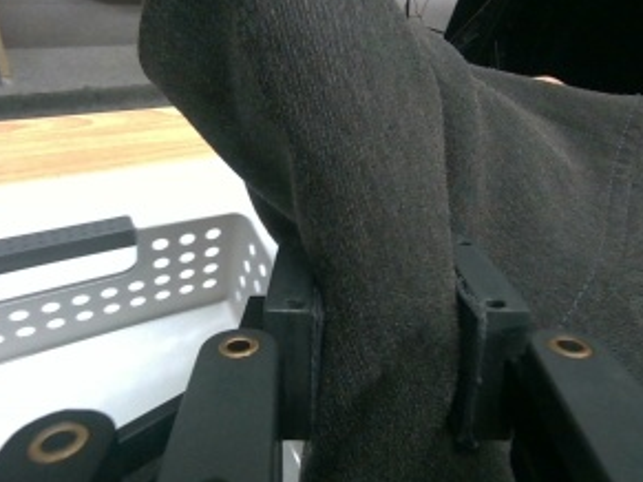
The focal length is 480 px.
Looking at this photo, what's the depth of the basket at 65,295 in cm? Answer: Roughly 26.0 cm
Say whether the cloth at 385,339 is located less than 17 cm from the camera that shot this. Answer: Yep
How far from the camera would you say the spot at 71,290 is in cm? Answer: Roughly 26.0 cm
